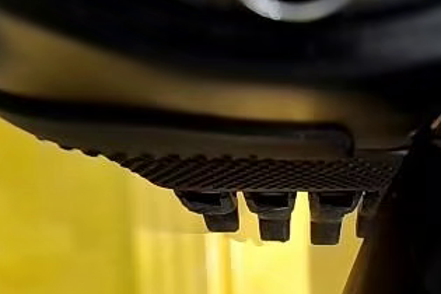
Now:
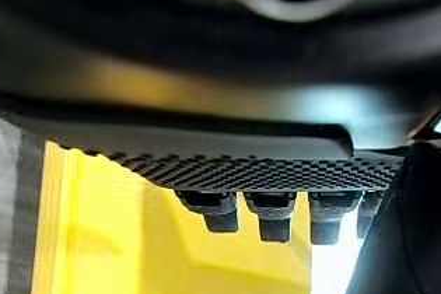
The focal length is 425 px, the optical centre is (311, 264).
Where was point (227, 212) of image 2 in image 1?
on the gripper
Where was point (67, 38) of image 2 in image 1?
on the gripper
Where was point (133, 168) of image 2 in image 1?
on the gripper
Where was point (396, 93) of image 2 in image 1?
on the gripper
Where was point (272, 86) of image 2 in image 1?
on the gripper
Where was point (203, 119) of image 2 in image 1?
on the gripper
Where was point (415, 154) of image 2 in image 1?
on the gripper
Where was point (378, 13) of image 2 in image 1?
on the gripper
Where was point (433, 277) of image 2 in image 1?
on the gripper
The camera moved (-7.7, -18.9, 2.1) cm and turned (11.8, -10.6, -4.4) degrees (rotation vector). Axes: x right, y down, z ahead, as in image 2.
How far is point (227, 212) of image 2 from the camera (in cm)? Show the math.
Same point in image 1: it moves with the camera, so can't triangulate
Depth by eye: about 15.5 cm
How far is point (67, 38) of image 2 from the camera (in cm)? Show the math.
Same point in image 1: it moves with the camera, so can't triangulate
Depth by eye: about 5.0 cm
